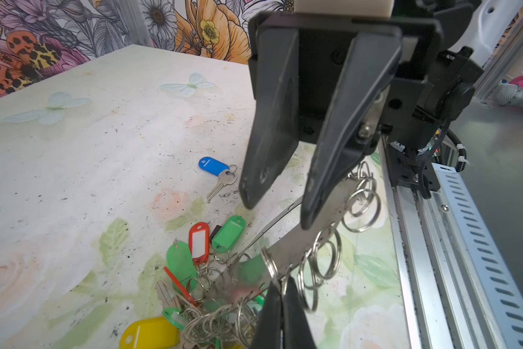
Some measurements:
Which would survive longer if the image were gradually cropped from the left: the metal key at (221,185) or the aluminium rail at (417,251)?
Answer:
The aluminium rail.
Would someone who claims the yellow tag at (147,334) lies right of the image centre be mistaken?
Answer:
Yes.
Tracing a straight line with your finger from the aluminium rail at (417,251) toward the red tag at (198,240), do you move left or right?
Answer:
Left.
If a robot asked for the rightmost of the green tag at (228,232) and the yellow tag at (147,334) picked the green tag at (228,232), did it make a mistake?
Answer:
No.
